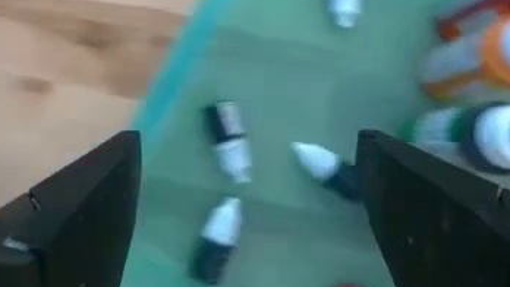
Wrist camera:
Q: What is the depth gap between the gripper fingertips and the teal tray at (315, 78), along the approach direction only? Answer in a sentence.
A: Depth-wise, along the approach, the teal tray at (315, 78) lies in front of the fingers by 7.3 inches.
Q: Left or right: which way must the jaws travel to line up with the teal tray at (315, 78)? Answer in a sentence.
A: Relative to the gripper, the teal tray at (315, 78) is on the right.
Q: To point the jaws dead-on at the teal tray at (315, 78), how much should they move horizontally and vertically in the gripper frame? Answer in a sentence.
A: The in-plane displacement from the gripper axis to the teal tray at (315, 78) amounts to 2.1 inches to the right and 2.1 inches down.
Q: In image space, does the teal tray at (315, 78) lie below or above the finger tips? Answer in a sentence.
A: The teal tray at (315, 78) appears above the finger tips in the photo.
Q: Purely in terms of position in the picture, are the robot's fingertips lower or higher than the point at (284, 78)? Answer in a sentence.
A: The robot's fingertips are lower in the picture.
